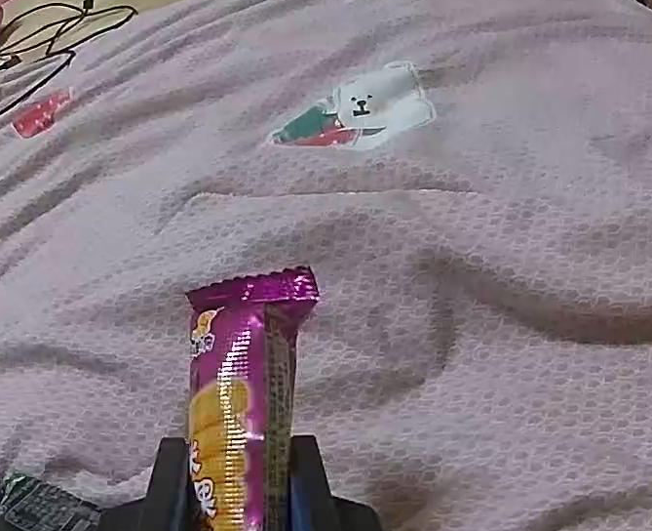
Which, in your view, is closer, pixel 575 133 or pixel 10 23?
pixel 575 133

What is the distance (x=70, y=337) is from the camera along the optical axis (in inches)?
8.15

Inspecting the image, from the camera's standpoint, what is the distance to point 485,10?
0.351 metres

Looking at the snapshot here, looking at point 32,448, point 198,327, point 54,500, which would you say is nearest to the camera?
point 198,327

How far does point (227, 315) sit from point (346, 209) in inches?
3.93

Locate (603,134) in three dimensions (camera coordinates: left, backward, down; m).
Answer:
(-0.114, -0.222, -0.054)

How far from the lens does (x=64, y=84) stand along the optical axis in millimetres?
495

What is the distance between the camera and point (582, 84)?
0.853ft

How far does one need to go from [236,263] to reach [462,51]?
0.624 ft

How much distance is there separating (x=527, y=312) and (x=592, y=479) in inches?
2.39

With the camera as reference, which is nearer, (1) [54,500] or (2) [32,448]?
(1) [54,500]

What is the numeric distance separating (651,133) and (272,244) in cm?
16.2

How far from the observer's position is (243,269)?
8.10 inches

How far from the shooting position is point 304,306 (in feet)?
0.392

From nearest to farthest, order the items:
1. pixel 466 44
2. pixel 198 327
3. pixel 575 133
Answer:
pixel 198 327 < pixel 575 133 < pixel 466 44

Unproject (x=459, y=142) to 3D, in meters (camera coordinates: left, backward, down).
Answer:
(-0.055, -0.238, -0.050)

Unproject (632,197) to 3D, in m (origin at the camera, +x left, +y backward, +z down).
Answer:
(-0.106, -0.185, -0.024)

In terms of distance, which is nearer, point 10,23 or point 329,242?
point 329,242

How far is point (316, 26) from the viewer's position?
0.399 m

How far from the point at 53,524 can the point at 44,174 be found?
26.6cm

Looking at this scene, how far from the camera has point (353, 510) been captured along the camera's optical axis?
9.7cm

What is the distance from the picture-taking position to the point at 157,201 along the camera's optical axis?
284mm

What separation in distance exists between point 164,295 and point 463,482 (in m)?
0.120
